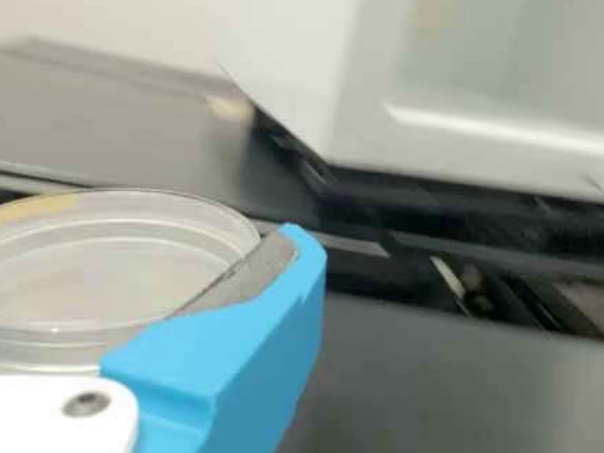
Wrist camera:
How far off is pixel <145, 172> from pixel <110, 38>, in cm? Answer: 60.1cm.
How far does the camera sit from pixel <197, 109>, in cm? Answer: 62.9cm.
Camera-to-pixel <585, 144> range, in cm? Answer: 38.9cm.
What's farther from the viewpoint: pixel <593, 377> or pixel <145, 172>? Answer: Pixel <145, 172>.
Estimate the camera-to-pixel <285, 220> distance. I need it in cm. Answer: 38.6cm.
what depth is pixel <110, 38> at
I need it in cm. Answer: 91.9cm.
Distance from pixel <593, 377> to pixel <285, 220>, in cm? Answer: 19.2cm.
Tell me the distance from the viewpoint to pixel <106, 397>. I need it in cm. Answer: 6.9cm.
